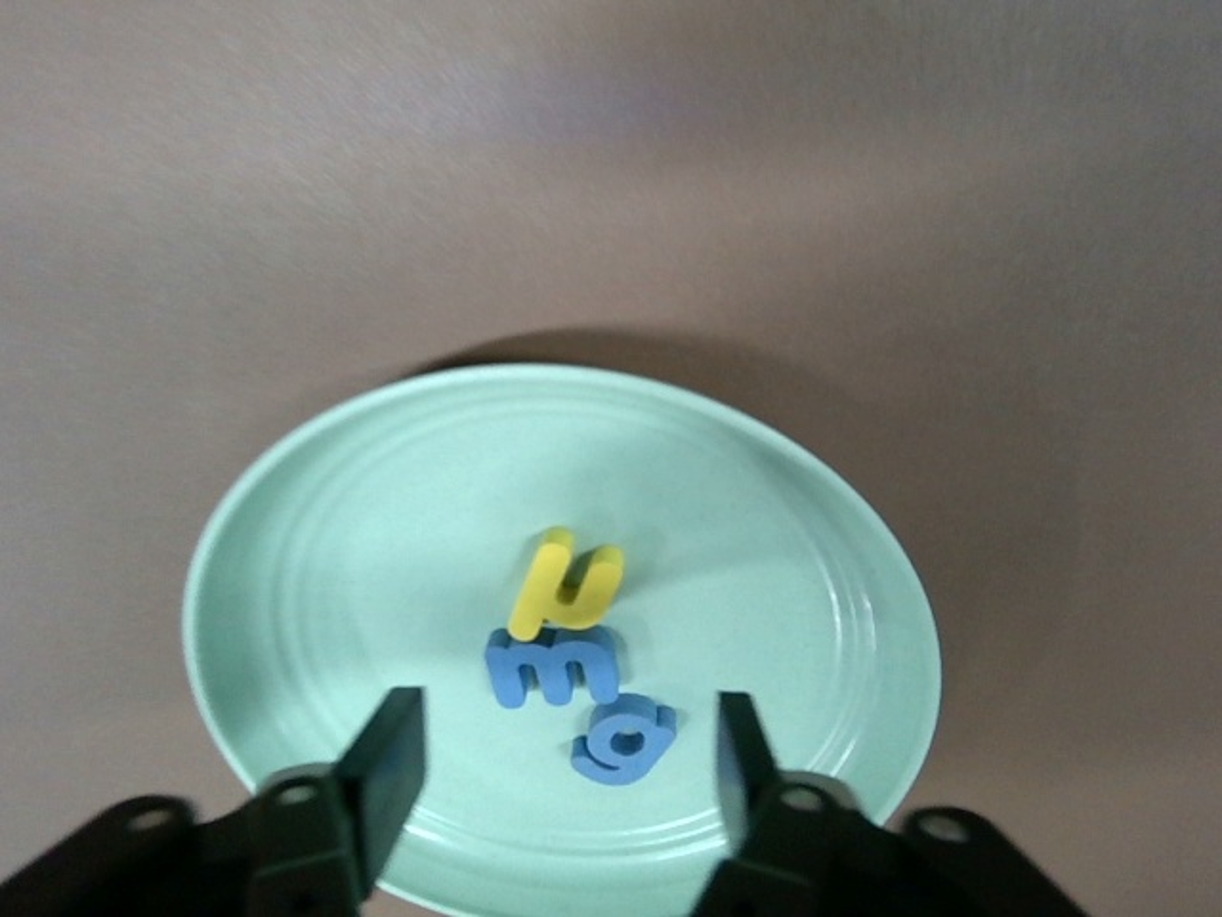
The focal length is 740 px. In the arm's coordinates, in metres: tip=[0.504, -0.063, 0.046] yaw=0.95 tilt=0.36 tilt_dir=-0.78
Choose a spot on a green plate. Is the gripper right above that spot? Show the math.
Green plate: at (325, 554)
Going straight down, the gripper lands at: (587, 628)
Error right in the image ≈ -0.072 m
Error up in the image ≈ 0.018 m
Image right, in the arm's axes = (cos(yaw), sin(yaw)) = (cos(0.95), sin(0.95)) = (0.582, 0.813)
Image up, in the arm's axes = (-sin(yaw), cos(yaw)) = (-0.813, 0.582)
Move = error right * image right + error up * image up = -0.072 * (0.582, 0.813) + 0.018 * (-0.813, 0.582) = (-0.057, -0.048) m
Goal = tip + move = (0.504, -0.063) + (-0.057, -0.048) = (0.447, -0.111) m
Distance to move = sqrt((-0.057)^2 + (-0.048)^2) = 0.075 m
Lined up (within 0.02 m)? 0.075 >= 0.02, so no
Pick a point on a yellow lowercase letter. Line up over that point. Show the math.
Yellow lowercase letter: at (564, 583)
Going straight down, the gripper lands at: (587, 628)
Error right in the image ≈ -0.007 m
Error up in the image ≈ 0.010 m
Image right, in the arm's axes = (cos(yaw), sin(yaw)) = (cos(0.95), sin(0.95)) = (0.582, 0.813)
Image up, in the arm's axes = (-sin(yaw), cos(yaw)) = (-0.813, 0.582)
Move = error right * image right + error up * image up = -0.007 * (0.582, 0.813) + 0.010 * (-0.813, 0.582) = (-0.012, 0.000) m
Goal = tip + move = (0.504, -0.063) + (-0.012, 0.000) = (0.492, -0.063) m
Distance to move = sqrt((-0.012)^2 + 0.000^2) = 0.012 m
Already lined up (within 0.02 m)? 0.012 < 0.02, so yes
